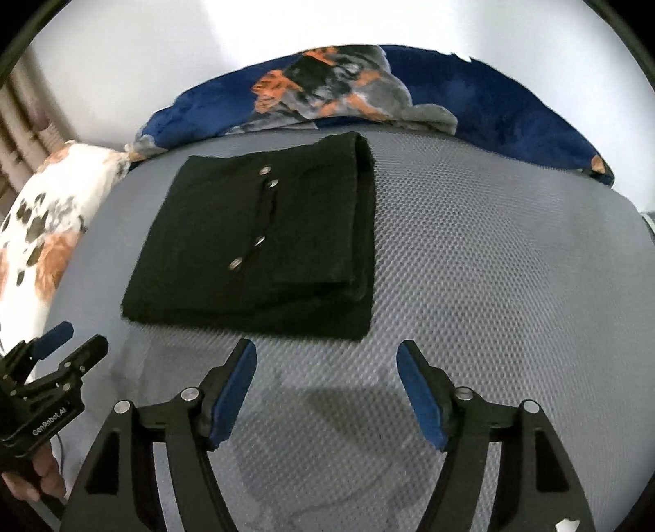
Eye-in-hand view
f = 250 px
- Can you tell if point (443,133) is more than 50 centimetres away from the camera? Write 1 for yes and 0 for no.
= 0
